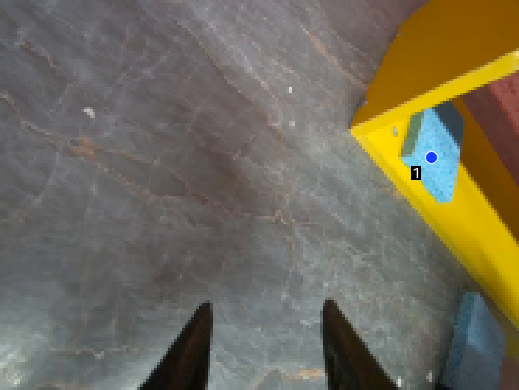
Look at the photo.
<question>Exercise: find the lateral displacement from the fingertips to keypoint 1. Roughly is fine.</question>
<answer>For keypoint 1: 0.18 meters right.</answer>
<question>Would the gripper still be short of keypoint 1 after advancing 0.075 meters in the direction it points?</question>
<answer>yes</answer>
